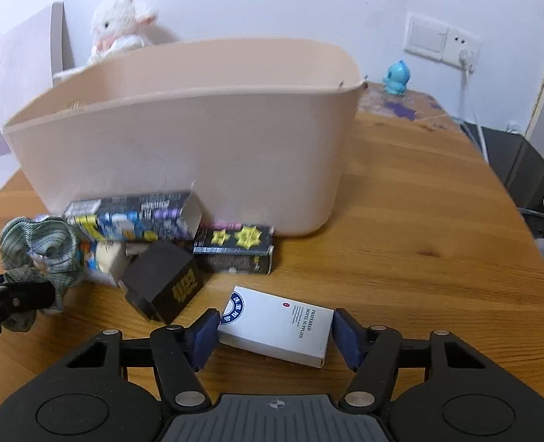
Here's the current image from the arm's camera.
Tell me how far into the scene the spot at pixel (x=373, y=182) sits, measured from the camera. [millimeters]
Around 275 millimeters.
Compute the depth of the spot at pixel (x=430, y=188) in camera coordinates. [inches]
10.8 inches from the camera.
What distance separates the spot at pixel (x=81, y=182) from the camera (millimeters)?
The camera is 178 millimeters from the spot at pixel (x=81, y=182).
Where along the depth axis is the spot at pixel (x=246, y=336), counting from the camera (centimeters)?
I'd estimate 12.4 centimeters.
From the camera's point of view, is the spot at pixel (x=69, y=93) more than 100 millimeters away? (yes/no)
Yes
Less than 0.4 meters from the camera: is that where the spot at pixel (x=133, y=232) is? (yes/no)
Yes
